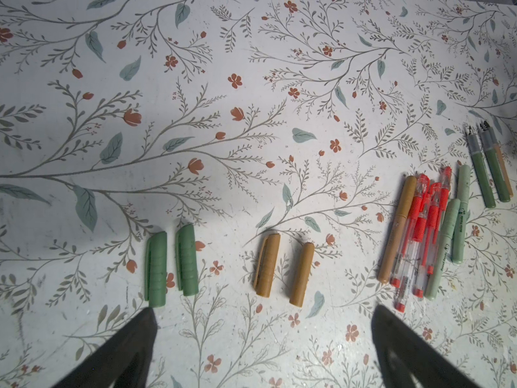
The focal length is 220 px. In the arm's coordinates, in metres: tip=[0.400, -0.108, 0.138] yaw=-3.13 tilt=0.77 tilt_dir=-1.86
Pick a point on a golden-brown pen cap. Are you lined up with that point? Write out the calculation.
Golden-brown pen cap: pixel (267, 256)
Spot straight below the gripper: (228, 284)
Offset right in the picture: about 0.036 m
Offset up in the picture: about 0.024 m
Picture right, in the arm's axes = (cos(yaw), sin(yaw)) = (cos(-3.13), sin(-3.13)) = (-1.000, -0.012)
Picture up, in the arm's axes = (-sin(yaw), cos(yaw)) = (0.012, -1.000)
Move = offset right * picture right + offset up * picture up = 0.036 * (-1.000, -0.012) + 0.024 * (0.012, -1.000) = (-0.036, -0.024) m
Target = tip + move = (0.400, -0.108) + (-0.036, -0.024) = (0.364, -0.132) m
Distance to move = sqrt((-0.036)^2 + (-0.024)^2) = 0.043 m
Lined up (within 0.02 m)? 0.043 >= 0.02, so no
